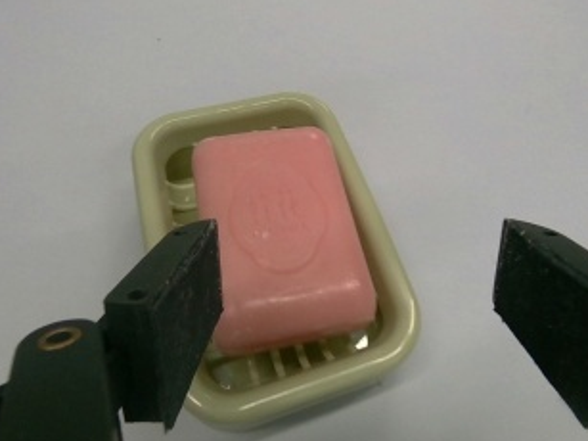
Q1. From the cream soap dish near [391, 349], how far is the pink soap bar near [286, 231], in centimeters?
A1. ~5.1 cm

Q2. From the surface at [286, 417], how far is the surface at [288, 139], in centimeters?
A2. ~10.2 cm

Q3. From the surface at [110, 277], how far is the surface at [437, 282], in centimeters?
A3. ~13.8 cm

